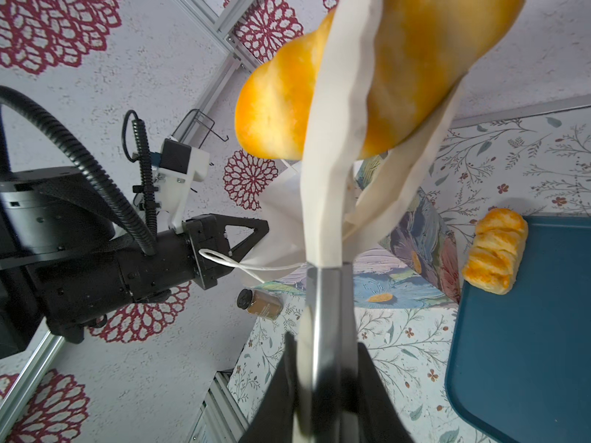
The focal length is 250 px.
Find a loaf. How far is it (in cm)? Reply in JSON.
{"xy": [496, 251], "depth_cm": 33.6}
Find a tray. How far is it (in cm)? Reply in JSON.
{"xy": [567, 360], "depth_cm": 27.6}
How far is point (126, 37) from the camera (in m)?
0.513
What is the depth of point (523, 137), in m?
0.426
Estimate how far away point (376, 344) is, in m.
0.434
